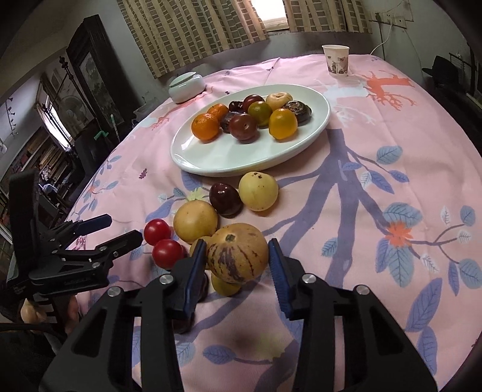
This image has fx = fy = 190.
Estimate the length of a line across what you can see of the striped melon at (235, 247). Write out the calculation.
Real size ≈ 4.0 cm
Endpoints: (233, 223), (240, 285)
Size in pixels = √((240 − 233)² + (285 − 223)²) = 62 px
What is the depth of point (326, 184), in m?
0.174
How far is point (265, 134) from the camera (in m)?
0.259
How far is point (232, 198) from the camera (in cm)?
18.4
